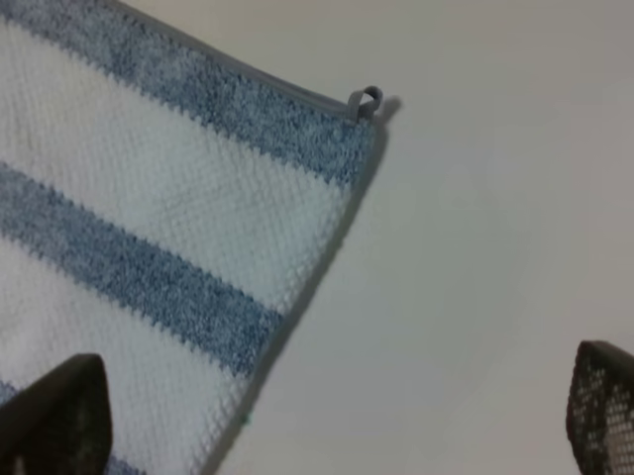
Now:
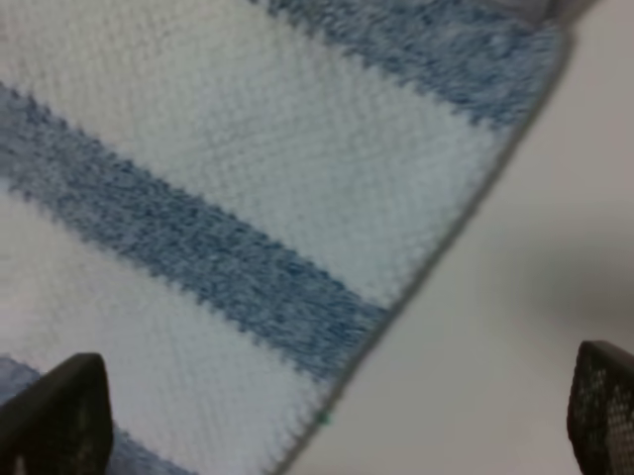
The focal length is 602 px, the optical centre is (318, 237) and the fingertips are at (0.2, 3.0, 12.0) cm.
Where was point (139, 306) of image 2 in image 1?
[110, 331]
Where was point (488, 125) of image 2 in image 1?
[336, 182]
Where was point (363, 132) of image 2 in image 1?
[260, 191]
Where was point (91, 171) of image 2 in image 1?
[86, 233]
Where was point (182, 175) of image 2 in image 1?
[146, 230]
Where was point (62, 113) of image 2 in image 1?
[71, 196]
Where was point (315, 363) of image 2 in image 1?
[233, 359]
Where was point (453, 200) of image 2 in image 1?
[320, 232]
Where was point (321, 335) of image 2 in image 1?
[237, 337]
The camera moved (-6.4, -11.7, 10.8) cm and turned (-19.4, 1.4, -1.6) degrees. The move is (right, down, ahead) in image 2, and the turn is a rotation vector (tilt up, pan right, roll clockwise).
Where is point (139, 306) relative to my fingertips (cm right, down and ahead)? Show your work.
Match in image 1: (110, 331)
Lens distortion: small
Without the rotation = (110, 331) rotated by (19.4, -1.4, 1.6) degrees = (92, 119)
Disparity in y = 119 - 306 = -187 px
Pixels from centre = 119 - 237 = -118 px
Depth = (focal length × move down - pixels from centre × move ahead) / disparity = (602 × (-11.7) - (-118) × 10.8) / (-187) = (-7043.4 - (-1274.4)) / (-187) = -5769 / (-187) = 30.9 cm
Right of the camera = (x - centre x) × depth / focal length = (139 - 318) × 30.9 / 602 = -9.2 cm
Down from the camera = (y - centre y) × depth / focal length = (306 - 237) × 30.9 / 602 = 3.5 cm
From the fingertips = (right, down, depth) - fingertips = (-9.2, 3.5, 30.9) - (0.2, 3.0, 12.0) = (-9.4, 0.5, 18.9) cm
Between the fingers? no
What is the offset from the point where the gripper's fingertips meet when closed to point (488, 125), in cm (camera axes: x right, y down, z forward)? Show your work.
Match in image 1: (336, 182)
Lens distortion: small
Without the rotation = (336, 182) rotated by (19.4, -1.4, 1.6) degrees = (327, -38)
Disparity in y = -38 - 125 = -163 px
Pixels from centre = -38 - 237 = -275 px
Depth = (focal length × move down - pixels from centre × move ahead) / disparity = (602 × (-11.7) - (-275) × 10.8) / (-163) = (-7043.4 - (-2970)) / (-163) = -4073.4 / (-163) = 25.0 cm
Right of the camera = (x - centre x) × depth / focal length = (488 - 318) × 25.0 / 602 = 7.1 cm
Down from the camera = (y - centre y) × depth / focal length = (125 - 237) × 25.0 / 602 = -4.7 cm
From the fingertips = (right, down, depth) - fingertips = (7.1, -4.7, 25.0) - (0.2, 3.0, 12.0) = (6.9, -7.7, 13.0) cm
Between the fingers? no
